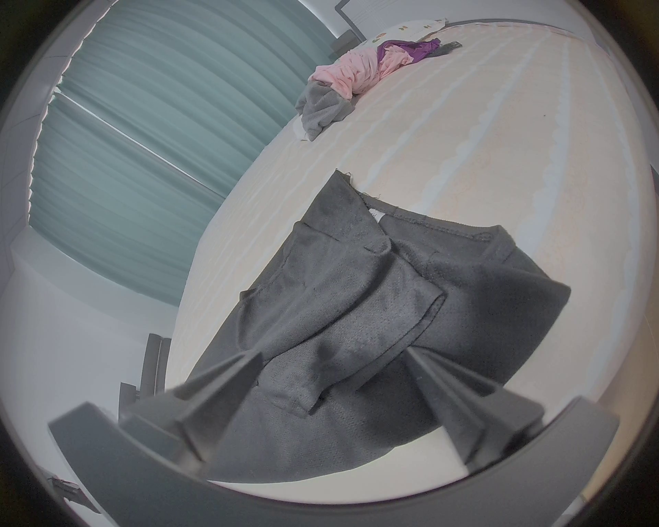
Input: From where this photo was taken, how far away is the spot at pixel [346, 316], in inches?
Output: 4 in.
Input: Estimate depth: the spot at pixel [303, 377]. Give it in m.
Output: 0.10 m.
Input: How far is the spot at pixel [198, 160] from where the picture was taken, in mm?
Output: 1112 mm.
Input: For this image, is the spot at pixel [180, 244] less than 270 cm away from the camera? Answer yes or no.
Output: Yes.
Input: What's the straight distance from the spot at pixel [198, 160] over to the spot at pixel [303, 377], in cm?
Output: 172 cm.
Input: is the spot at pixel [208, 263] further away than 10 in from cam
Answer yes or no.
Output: Yes.
